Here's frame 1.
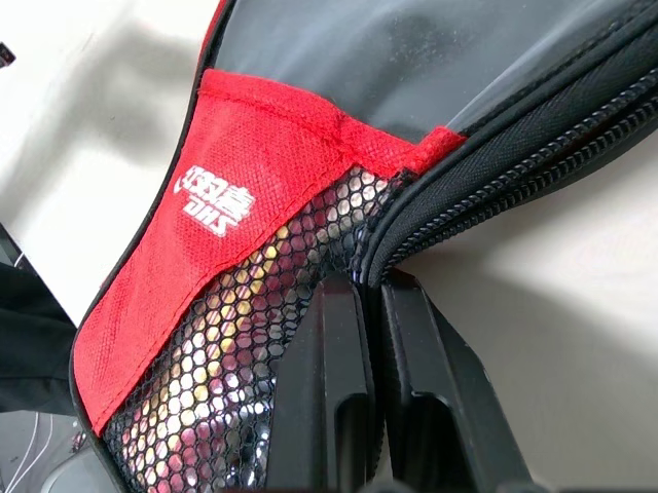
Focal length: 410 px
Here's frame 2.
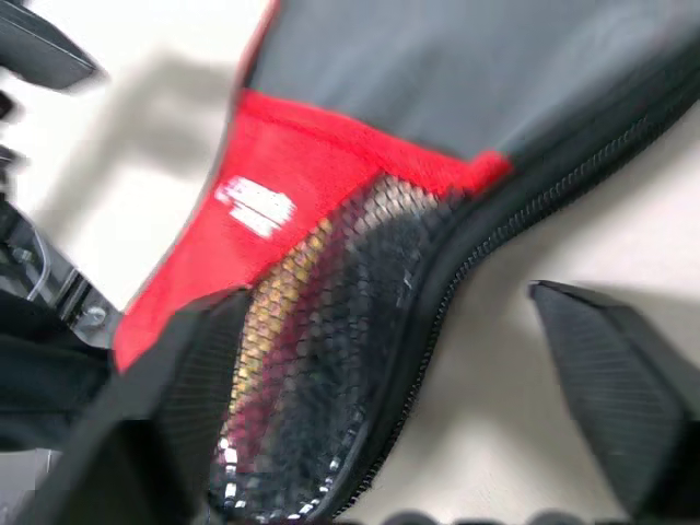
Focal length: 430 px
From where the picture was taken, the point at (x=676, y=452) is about 0.059 m away.
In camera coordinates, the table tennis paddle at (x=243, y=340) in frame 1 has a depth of 0.101 m.
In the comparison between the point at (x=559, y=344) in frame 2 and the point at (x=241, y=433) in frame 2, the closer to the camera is the point at (x=559, y=344) in frame 2.
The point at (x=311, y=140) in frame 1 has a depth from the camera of 0.102 m.
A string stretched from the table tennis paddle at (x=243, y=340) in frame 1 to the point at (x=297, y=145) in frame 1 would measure 0.051 m.
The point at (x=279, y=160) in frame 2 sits 0.153 m from the camera.
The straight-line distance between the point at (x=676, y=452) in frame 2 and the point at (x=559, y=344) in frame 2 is 0.034 m.
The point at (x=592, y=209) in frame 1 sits 0.087 m from the camera.
